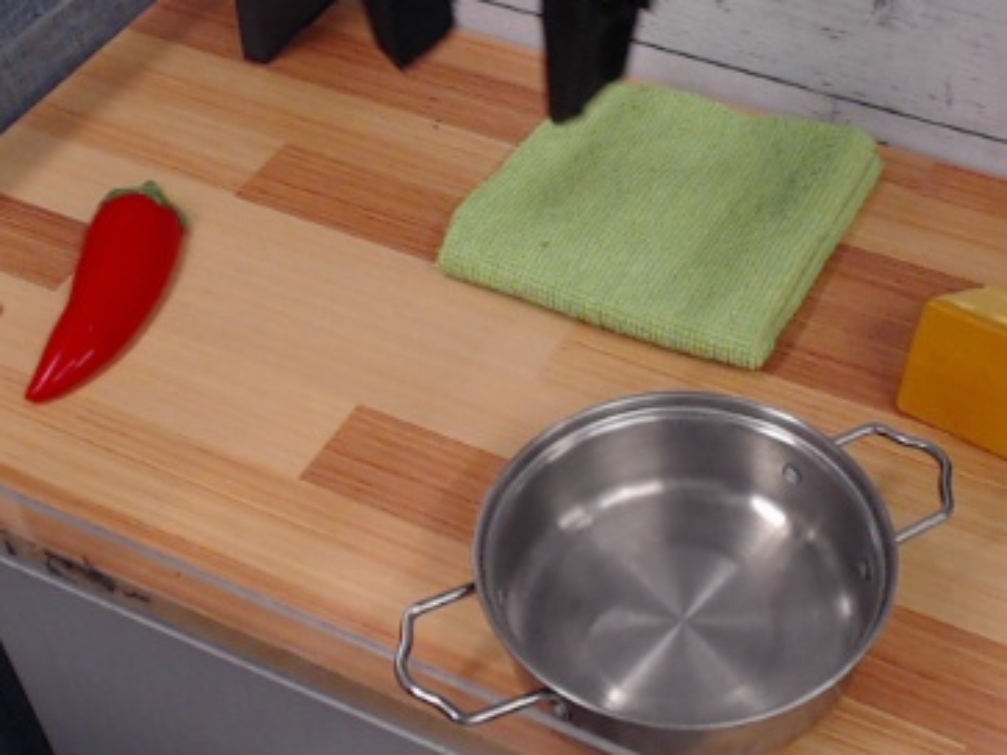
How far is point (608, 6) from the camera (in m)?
0.421
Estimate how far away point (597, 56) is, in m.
0.428
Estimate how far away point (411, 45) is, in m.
0.472
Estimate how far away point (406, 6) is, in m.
0.463
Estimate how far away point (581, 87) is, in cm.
43.5
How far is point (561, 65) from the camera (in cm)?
43.2
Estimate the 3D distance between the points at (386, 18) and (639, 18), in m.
0.071
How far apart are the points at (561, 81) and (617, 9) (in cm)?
2.5
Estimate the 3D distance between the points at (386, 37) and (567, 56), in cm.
6.4
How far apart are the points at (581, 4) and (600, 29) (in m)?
0.010
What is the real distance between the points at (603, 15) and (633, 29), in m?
0.024
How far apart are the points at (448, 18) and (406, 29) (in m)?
0.019
